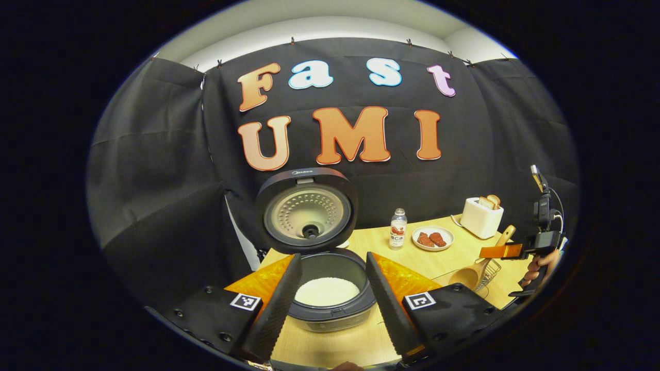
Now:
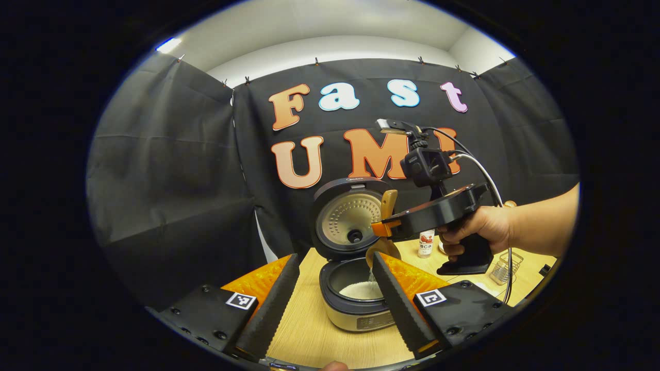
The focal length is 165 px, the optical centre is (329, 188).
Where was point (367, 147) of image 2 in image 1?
[338, 127]
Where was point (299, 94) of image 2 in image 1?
[268, 73]
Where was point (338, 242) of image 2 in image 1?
[292, 237]
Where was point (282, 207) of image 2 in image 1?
[251, 189]
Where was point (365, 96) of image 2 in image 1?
[340, 73]
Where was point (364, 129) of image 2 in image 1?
[336, 108]
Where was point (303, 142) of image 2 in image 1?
[269, 122]
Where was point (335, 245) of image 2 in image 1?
[289, 240]
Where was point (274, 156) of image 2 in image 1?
[241, 138]
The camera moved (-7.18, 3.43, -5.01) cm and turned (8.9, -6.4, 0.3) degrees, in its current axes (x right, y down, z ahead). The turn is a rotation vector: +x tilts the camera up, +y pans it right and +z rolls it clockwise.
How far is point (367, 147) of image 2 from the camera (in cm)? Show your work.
In image 1: (338, 127)
Lens distortion: too large to triangulate
Depth by eye ≈ 79.5 cm
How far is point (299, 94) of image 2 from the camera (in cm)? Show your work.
In image 1: (268, 73)
Lens distortion: too large to triangulate
Depth by eye ≈ 81.5 cm
